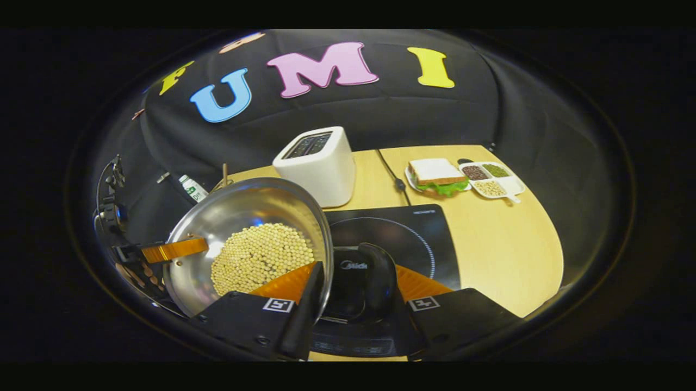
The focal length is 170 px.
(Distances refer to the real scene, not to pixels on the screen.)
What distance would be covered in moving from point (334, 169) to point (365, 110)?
0.395 metres

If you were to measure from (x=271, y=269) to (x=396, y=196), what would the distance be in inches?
10.90

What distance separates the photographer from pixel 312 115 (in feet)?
1.689

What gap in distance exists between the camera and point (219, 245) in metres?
0.206

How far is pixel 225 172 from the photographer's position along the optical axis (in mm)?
362

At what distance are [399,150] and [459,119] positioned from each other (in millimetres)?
359

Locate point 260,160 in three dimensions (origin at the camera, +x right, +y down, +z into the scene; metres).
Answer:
(-0.440, -0.273, 0.698)

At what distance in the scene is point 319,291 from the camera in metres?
0.102

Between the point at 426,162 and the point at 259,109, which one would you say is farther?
the point at 259,109

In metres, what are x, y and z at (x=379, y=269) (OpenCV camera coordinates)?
(0.022, 0.049, 0.107)

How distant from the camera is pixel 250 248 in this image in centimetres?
20.0

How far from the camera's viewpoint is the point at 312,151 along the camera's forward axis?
0.945 ft

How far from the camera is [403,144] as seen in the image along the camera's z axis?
1.975 feet

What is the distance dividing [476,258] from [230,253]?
389mm

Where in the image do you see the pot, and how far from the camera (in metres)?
(244,245), 0.206 metres

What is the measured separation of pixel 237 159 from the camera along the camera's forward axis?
677mm

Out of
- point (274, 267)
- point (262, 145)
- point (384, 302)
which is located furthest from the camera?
point (262, 145)

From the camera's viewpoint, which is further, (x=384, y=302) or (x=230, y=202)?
(x=230, y=202)
